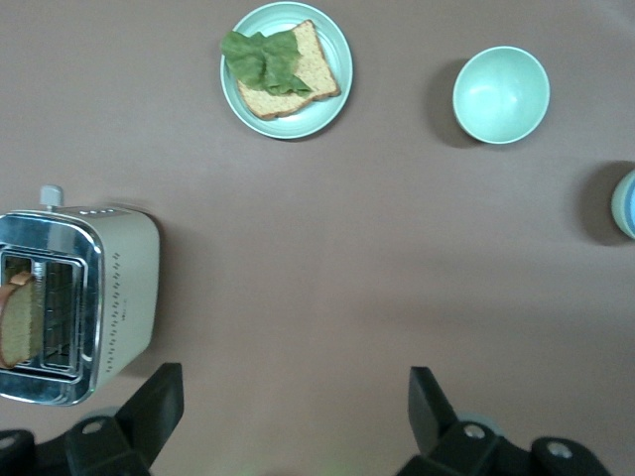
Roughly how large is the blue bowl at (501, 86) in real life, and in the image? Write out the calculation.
Actual span: about 13.3 cm
Edges: (501, 47), (501, 143)
Apparent span = 143 - 47 = 96 px
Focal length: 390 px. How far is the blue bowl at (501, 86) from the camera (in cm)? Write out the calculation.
Distance = focal length * actual span / apparent span = 390 * 13.3 / 96 = 54.0 cm
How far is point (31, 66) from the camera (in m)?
0.607
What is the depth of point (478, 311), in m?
0.636
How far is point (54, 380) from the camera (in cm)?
49.2
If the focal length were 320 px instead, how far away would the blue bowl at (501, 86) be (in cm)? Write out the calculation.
Distance = focal length * actual span / apparent span = 320 * 13.3 / 96 = 44.3 cm
